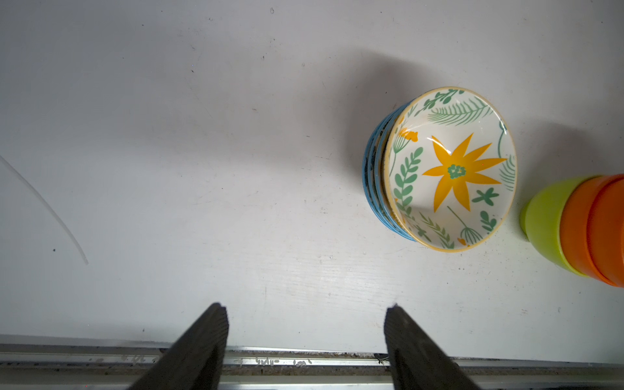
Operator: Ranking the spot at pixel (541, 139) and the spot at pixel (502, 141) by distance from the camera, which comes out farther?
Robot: spot at pixel (541, 139)
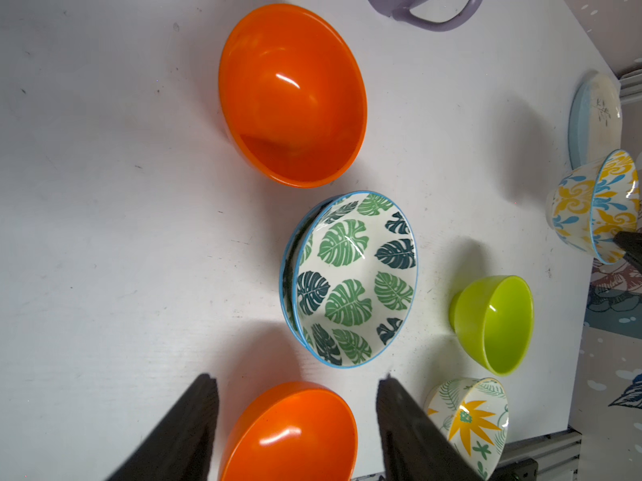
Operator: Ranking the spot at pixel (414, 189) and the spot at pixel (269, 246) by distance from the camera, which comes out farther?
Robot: spot at pixel (414, 189)
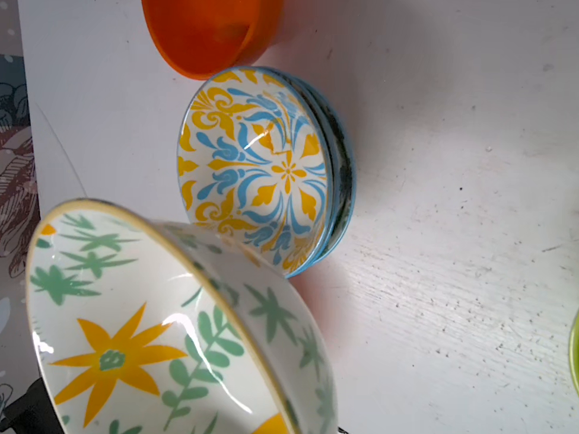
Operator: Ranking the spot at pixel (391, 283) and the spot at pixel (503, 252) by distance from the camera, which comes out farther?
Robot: spot at pixel (391, 283)
